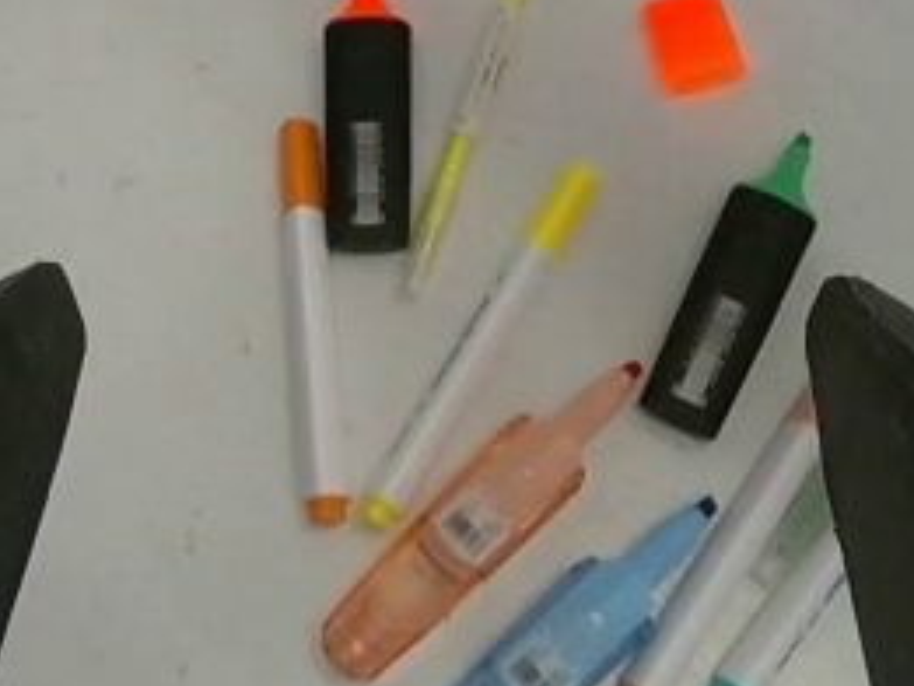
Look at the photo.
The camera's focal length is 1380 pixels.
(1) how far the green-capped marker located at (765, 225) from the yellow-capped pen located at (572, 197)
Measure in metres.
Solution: 0.058
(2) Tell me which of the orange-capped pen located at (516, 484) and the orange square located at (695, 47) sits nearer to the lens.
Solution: orange-capped pen
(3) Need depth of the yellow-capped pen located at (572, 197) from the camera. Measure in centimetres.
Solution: 41.5
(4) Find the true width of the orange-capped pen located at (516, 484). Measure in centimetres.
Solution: 2.5
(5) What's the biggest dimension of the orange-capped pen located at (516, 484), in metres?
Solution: 0.116
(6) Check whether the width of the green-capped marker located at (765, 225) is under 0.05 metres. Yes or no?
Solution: Yes
